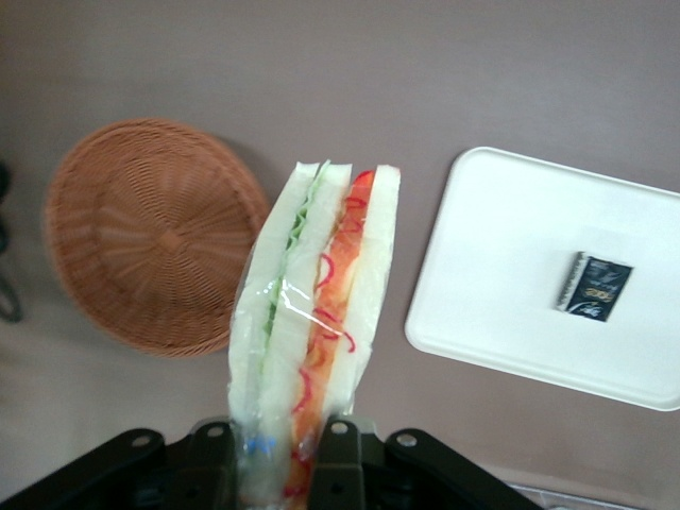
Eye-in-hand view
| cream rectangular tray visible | Yes |
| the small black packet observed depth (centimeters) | 50.0 |
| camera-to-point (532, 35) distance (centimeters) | 44.2 |
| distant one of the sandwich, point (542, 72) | point (542, 72) |
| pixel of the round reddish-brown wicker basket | (149, 233) |
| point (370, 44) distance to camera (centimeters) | 46.1 |
